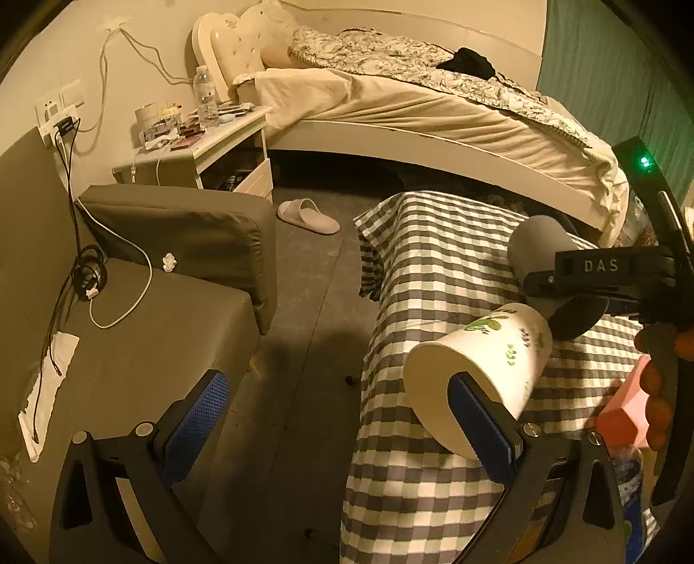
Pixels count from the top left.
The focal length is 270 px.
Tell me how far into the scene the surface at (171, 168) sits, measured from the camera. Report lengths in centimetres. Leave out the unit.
53.8
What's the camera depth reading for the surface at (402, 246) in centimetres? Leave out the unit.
24.1
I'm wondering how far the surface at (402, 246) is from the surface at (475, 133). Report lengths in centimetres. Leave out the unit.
91.9
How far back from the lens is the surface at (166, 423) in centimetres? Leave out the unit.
6.6
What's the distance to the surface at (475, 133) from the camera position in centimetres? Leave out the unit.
78.0
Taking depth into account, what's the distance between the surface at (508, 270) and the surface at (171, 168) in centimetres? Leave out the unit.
74.4
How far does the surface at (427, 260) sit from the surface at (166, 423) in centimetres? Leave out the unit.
21.6
